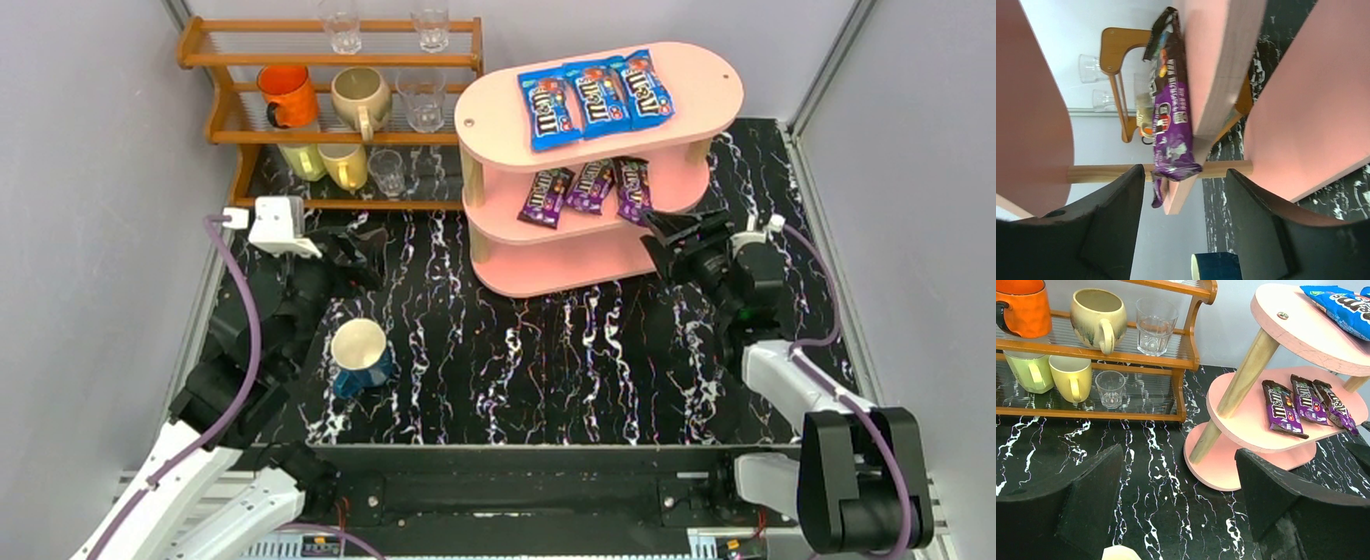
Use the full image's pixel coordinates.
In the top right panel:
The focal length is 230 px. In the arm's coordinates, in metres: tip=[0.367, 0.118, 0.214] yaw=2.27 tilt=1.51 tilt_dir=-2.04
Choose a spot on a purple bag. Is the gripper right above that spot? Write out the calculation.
Purple bag: pixel (1170, 128)
Spot straight below the gripper: (1182, 171)
Error right in the image: about 0.009 m, after correcting for the viewing angle (in raw pixels, the point is left of the landing spot)
Error up in the image: about 0.026 m
Image right, in the arm's axes = (cos(yaw), sin(yaw)) = (cos(2.27), sin(2.27)) = (-0.644, 0.765)
Image up, in the arm's axes = (-sin(yaw), cos(yaw)) = (-0.765, -0.644)
Move = error right * image right + error up * image up = 0.009 * (-0.644, 0.765) + 0.026 * (-0.765, -0.644) = (-0.026, -0.010) m
Target = tip + move = (0.367, 0.118) + (-0.026, -0.010) = (0.341, 0.108) m
Distance to move = sqrt((-0.026)^2 + (-0.010)^2) = 0.028 m
Lined up (within 0.02 m)? 0.028 >= 0.02, so no
